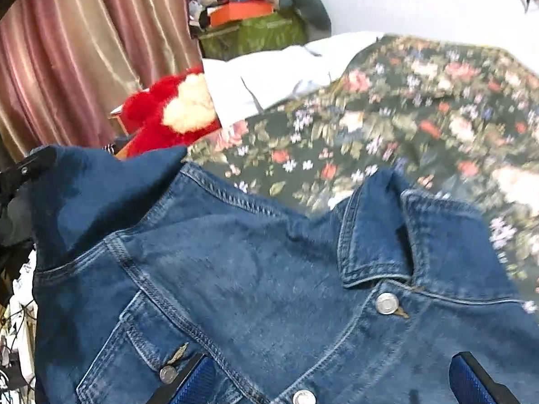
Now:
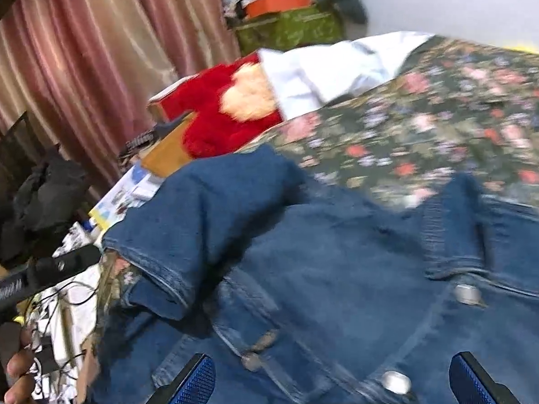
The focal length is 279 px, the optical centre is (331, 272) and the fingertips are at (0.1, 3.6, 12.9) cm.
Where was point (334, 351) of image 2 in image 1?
[246, 366]
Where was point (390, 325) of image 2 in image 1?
[303, 339]
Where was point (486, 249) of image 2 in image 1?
[409, 252]
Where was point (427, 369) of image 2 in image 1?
[341, 388]
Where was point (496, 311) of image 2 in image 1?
[420, 322]
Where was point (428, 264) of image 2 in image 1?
[342, 272]
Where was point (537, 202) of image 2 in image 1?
[478, 197]
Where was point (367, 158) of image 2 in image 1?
[290, 163]
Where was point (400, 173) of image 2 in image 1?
[324, 176]
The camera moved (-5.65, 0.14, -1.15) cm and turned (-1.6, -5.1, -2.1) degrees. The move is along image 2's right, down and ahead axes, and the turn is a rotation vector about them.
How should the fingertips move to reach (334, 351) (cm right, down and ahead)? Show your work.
Match in image 1: (246, 366)
Lens distortion: too large to triangulate
Depth by eye ≈ 22.8 cm
Right of the camera ≈ 0.3 cm
Down from the camera ≈ 6.7 cm
From the fingertips = (right, down, depth) - fingertips = (0.3, 6.7, 22.8) - (0.1, 3.6, 12.9) = (0.2, 3.1, 9.9) cm
Between the fingers? no
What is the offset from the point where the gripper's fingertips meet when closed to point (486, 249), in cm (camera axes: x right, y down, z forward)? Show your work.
Match in image 1: (409, 252)
Lens distortion: too large to triangulate
Depth by eye ≈ 22.0 cm
Right of the camera ≈ 13.8 cm
Down from the camera ≈ -2.1 cm
From the fingertips = (right, down, depth) - fingertips = (13.8, -2.1, 22.0) - (0.1, 3.6, 12.9) = (13.7, -5.7, 9.1) cm
Between the fingers? no
